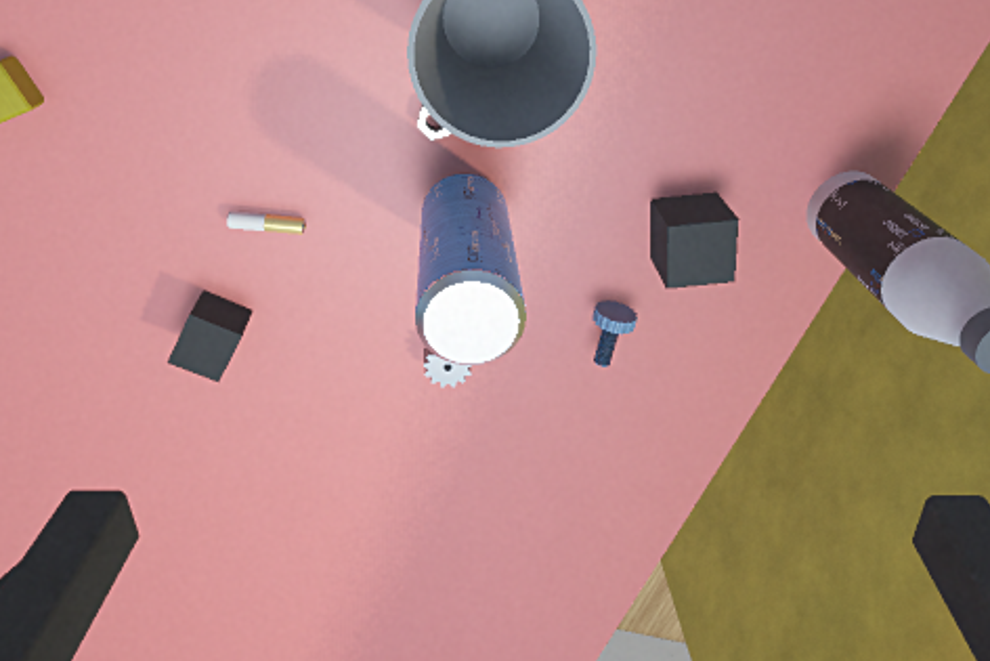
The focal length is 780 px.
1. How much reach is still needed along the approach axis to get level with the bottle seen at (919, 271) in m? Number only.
0.268
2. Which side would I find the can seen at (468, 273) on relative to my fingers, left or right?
left
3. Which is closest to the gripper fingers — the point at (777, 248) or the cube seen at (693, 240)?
cube seen at (693, 240)
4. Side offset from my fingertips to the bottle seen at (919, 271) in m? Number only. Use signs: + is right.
0.202
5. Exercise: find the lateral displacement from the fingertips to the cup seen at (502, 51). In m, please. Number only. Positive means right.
-0.013
